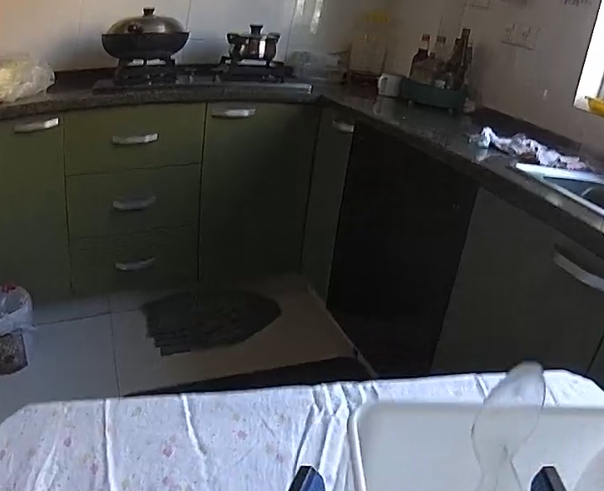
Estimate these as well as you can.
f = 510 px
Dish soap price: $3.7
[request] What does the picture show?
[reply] It shows a home kitchen with a corner counter, seen from behind a table covered with a patterned white cloth.
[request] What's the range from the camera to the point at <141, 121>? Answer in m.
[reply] 1.57 m
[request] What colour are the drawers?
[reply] Olive green
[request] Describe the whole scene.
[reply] A kitchen has cabinets running around a corner under a dark countertop, with two pots on the stove and a group of bottles in the corner. A dark mat lies on the tiled floor, and a sink is at the right. In front, a table with a floral cloth holds a white tray and a clear spoon, with gripper tips at the bottom edge.
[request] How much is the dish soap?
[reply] The dish soap costs $3.7.
